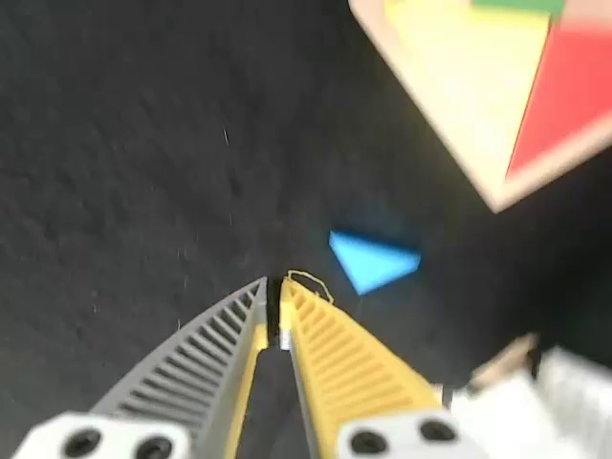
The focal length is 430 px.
Does the camera see the tray at pixel 449,143 from a shorter distance than the surface at 209,377? (yes/no) no
Tell me how far into the scene the surface at 275,69 sits, measured from the camera. (Unit: millimetres) Leave out the unit. 198
Compare the depth of the surface at 292,23 and the surface at 451,297; which is closer to the camera? surface at 292,23
farther from camera: the surface at 15,64 than the surface at 535,335? (yes/no) no
Please tell me the depth of the blue triangle at pixel 375,261 as seen from the camera. (Unit: millimetres) Leave out the unit. 230
I'd like the distance from the camera to the surface at 15,54. (Unit: millimetres) Leave out the unit. 199
Determine the distance from the tray at pixel 449,143 to the blue triangle at pixel 375,261. (Unit: millimetres) Leave out the unit. 70
